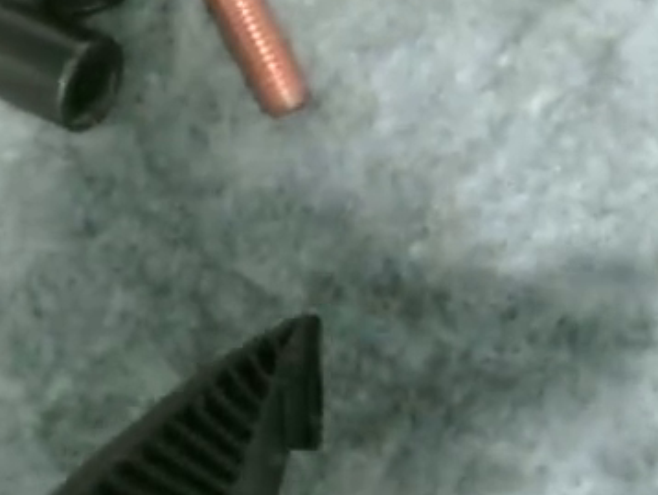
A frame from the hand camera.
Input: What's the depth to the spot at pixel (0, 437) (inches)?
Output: It's about 5.9in away.
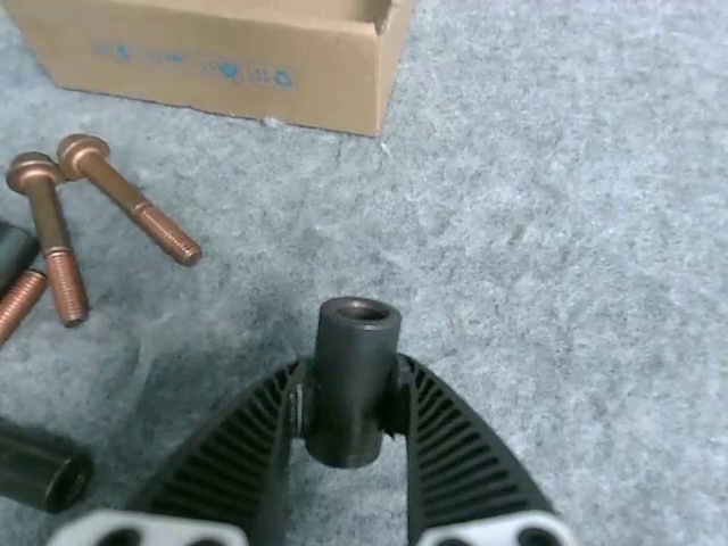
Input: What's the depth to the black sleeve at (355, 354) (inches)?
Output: It's about 4.5in away.
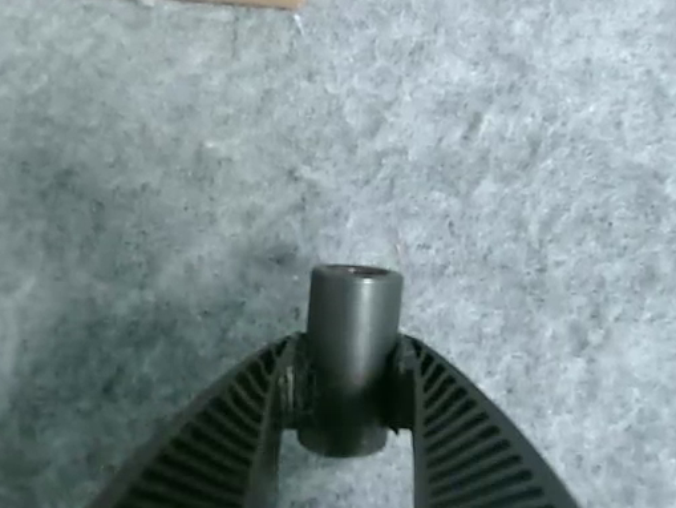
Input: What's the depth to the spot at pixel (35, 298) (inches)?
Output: It's about 6.7in away.
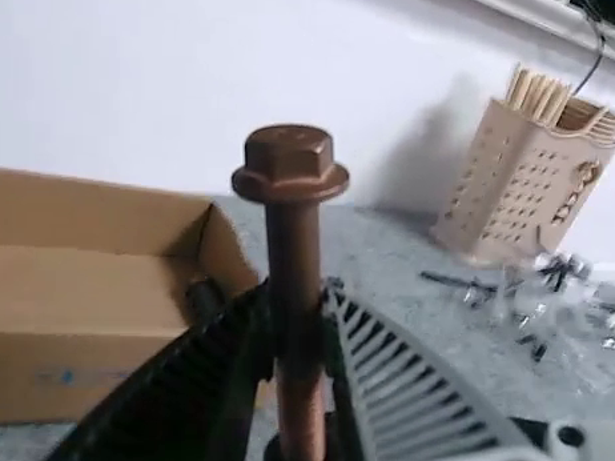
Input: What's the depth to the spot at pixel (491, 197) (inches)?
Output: It's about 22.9in away.
